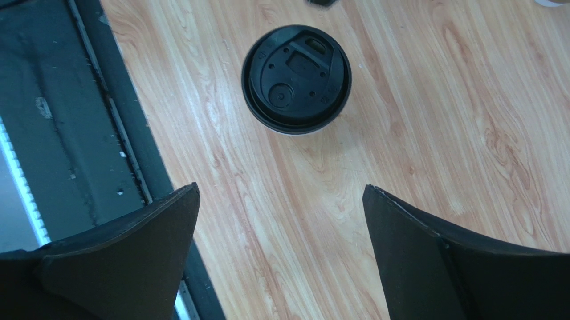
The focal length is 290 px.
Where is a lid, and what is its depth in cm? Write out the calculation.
Location: (295, 72)
Edge pixels: (242, 80), (351, 80)
Size in pixels = 351 − 242 = 109 px
True size ≈ 8.7 cm
Depth = focal length × true size / size in pixels = 290 × 8.7 / 109 = 23.1 cm
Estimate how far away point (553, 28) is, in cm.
32.2
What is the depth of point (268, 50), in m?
0.220
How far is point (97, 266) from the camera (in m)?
0.069
